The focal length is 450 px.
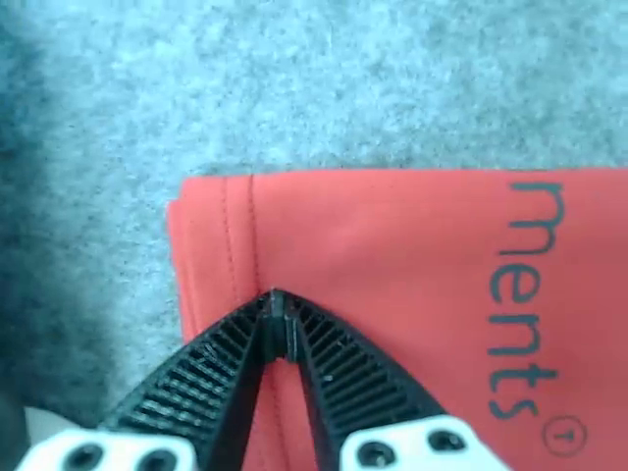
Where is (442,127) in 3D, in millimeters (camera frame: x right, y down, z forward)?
(35, -26, 113)

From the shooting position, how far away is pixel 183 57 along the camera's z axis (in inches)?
4.49

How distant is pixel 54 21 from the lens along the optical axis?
4.52 inches

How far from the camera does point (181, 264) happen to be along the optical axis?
11.7cm

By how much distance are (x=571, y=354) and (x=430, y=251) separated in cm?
4.5

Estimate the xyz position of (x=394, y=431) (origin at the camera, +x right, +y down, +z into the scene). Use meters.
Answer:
(0.015, 0.033, 0.074)

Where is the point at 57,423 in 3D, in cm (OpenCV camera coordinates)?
(-6.7, 5.3, 12.2)

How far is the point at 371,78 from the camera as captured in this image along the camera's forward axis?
11.2 cm

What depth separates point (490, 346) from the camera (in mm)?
115

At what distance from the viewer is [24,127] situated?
11.8 cm

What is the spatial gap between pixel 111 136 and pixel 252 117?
0.04 meters

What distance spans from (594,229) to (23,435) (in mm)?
151

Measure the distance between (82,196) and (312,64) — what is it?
0.07 metres

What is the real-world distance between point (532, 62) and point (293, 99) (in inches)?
2.34

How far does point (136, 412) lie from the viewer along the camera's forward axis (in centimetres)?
8.1

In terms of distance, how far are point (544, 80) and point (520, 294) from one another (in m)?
0.05

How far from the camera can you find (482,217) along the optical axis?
0.364 ft

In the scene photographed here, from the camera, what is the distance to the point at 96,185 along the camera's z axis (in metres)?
0.12
